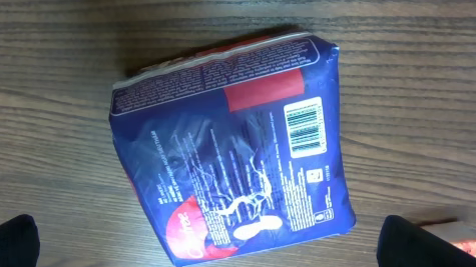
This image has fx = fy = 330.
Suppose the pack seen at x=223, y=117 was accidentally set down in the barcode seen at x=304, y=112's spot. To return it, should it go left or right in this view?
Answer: left
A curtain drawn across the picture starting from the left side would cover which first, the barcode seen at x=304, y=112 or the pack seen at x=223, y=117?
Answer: the pack
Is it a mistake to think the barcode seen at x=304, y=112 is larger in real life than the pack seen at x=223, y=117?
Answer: yes
